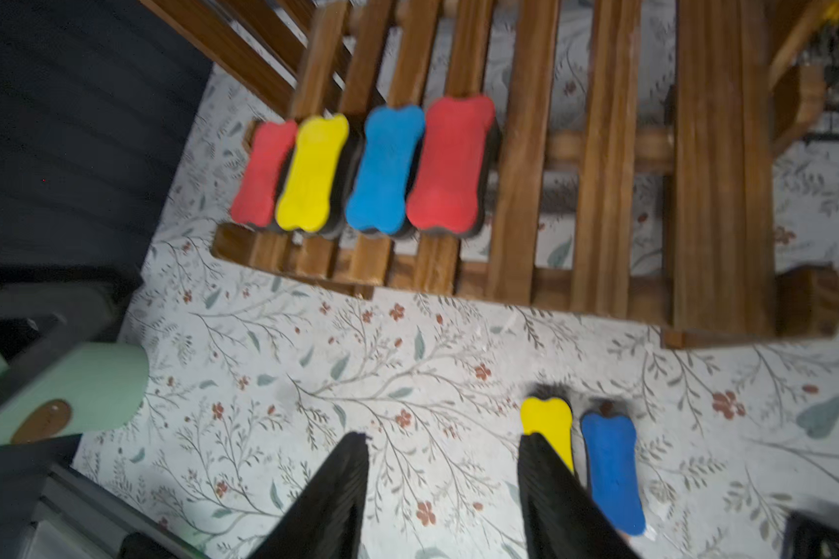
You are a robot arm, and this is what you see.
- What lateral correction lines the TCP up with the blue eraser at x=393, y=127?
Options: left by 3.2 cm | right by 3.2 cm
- left by 3.2 cm
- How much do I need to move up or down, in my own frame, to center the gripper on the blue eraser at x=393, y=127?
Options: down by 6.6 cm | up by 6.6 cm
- up by 6.6 cm
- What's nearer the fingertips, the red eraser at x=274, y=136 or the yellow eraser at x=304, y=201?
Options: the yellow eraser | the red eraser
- the yellow eraser
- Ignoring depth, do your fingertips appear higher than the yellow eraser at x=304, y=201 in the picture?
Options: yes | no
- no
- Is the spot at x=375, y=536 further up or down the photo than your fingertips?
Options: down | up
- down
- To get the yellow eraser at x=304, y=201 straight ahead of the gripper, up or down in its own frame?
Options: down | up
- up
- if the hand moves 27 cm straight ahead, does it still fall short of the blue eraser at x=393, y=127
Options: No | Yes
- No
